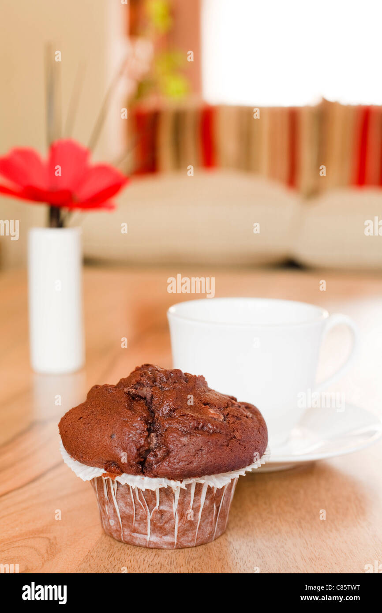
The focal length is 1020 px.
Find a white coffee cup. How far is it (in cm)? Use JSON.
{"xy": [256, 351], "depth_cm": 50.4}
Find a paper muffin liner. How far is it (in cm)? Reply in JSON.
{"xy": [162, 506], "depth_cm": 43.2}
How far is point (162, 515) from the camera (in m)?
0.432
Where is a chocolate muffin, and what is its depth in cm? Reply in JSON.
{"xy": [162, 454], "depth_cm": 42.2}
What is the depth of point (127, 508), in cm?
43.2
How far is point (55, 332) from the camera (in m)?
0.712
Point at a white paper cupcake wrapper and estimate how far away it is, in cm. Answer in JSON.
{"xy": [157, 481], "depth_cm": 42.2}
